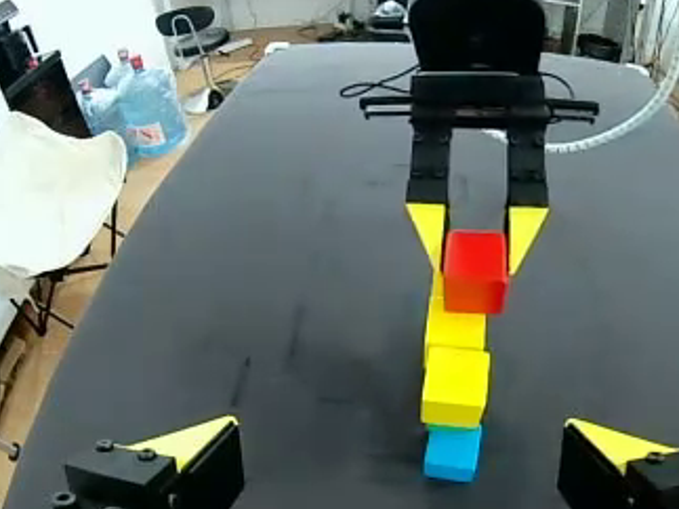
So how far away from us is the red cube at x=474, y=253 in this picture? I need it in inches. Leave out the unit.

8.5

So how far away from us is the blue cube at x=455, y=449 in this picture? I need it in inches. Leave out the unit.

9.4

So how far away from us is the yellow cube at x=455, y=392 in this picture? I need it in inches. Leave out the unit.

8.0

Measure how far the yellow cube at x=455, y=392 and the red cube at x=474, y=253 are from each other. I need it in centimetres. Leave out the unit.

6.8

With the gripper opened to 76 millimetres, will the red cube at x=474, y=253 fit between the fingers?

yes

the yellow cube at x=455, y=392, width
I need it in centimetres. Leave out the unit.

3.1

